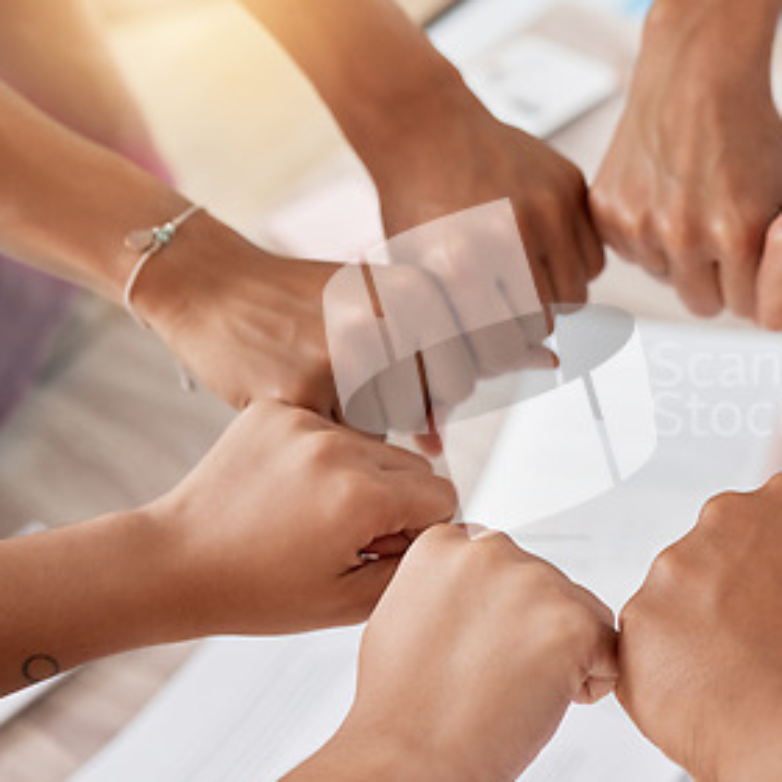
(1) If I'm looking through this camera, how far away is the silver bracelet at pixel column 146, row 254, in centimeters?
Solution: Roughly 71.2cm from the viewpoint.
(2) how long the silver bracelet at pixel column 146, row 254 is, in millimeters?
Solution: Roughly 60mm.
